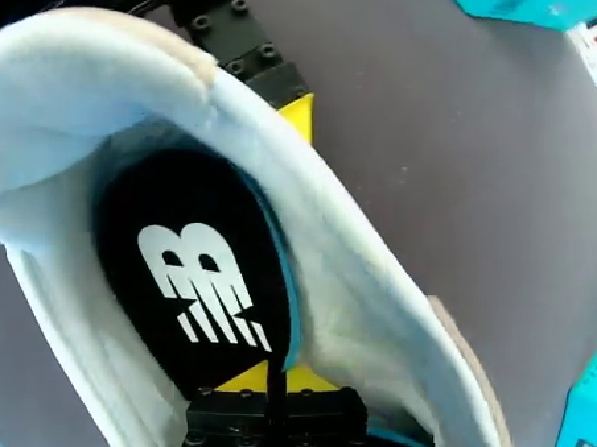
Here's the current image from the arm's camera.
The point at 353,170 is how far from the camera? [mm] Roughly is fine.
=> 139 millimeters, roughly.
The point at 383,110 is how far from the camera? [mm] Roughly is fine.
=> 143 millimeters, roughly.
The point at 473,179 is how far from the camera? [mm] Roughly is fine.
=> 148 millimeters, roughly.
